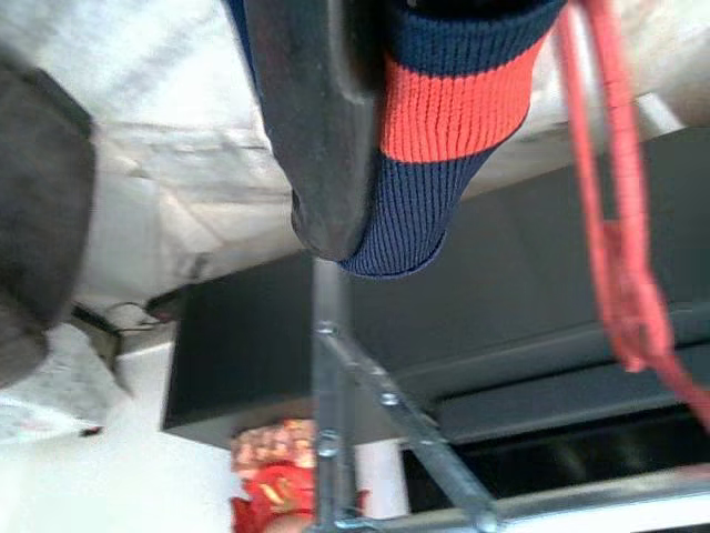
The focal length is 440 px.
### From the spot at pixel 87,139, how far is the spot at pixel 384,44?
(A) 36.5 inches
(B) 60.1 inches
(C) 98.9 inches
A

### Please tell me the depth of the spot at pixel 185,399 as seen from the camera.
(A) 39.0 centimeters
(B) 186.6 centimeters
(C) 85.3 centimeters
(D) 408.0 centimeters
C

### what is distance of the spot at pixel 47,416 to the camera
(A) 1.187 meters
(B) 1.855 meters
A

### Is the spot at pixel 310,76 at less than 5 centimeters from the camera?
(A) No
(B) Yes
A

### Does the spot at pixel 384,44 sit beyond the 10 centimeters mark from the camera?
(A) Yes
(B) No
B

